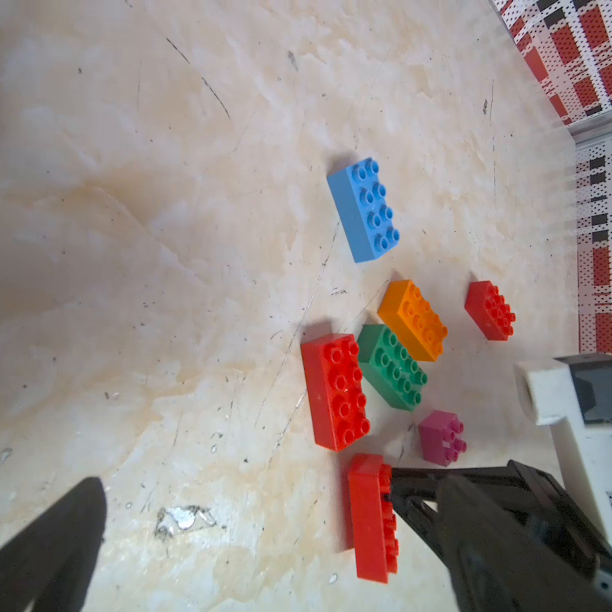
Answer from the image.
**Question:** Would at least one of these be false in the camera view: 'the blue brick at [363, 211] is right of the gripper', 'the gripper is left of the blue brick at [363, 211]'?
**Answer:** no

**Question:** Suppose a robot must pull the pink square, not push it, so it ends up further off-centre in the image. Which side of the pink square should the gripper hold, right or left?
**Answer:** right

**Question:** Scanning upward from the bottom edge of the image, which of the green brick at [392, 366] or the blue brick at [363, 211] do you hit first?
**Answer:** the green brick

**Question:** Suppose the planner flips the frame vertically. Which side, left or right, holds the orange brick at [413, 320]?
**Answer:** right

